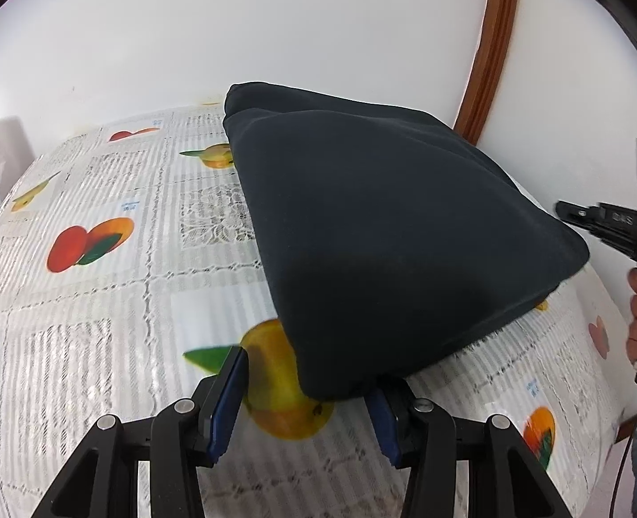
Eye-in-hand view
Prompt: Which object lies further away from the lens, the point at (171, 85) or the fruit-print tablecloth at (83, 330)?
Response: The point at (171, 85)

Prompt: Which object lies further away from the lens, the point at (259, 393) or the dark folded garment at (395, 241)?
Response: The dark folded garment at (395, 241)

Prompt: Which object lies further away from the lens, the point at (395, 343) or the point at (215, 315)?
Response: The point at (215, 315)

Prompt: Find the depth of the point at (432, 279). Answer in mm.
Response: 116 mm

